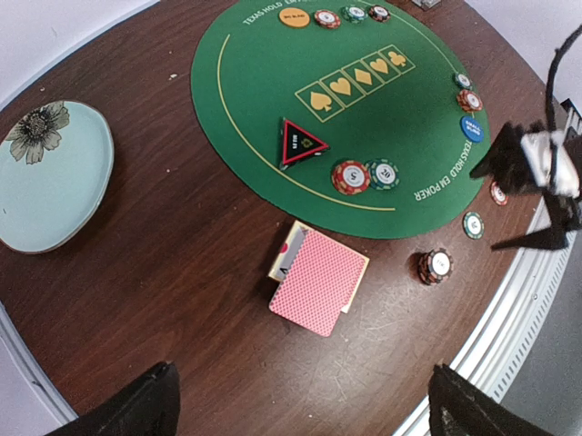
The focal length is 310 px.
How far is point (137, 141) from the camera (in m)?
0.324
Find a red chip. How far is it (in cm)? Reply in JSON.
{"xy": [350, 177], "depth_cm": 34.8}
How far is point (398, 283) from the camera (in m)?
0.347
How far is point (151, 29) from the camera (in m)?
0.366
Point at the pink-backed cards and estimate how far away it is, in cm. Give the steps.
Location: (319, 282)
Opposite edges: (297, 325), (340, 245)
Size in the image = √((340 - 297)² + (325 - 245)²) = 91 px
Actual size ≈ 8.9 cm
Distance = focal length × actual size / size in the image = 310 × 8.9 / 91 = 30.3 cm
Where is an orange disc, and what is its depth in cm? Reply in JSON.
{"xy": [294, 16], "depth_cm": 41.3}
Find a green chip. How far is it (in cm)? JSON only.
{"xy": [383, 173], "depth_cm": 36.7}
